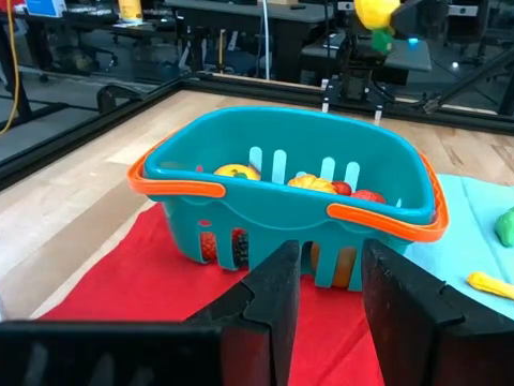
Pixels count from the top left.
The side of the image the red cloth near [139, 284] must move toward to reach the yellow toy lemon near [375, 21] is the right.
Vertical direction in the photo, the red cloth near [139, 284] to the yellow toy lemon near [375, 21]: up.
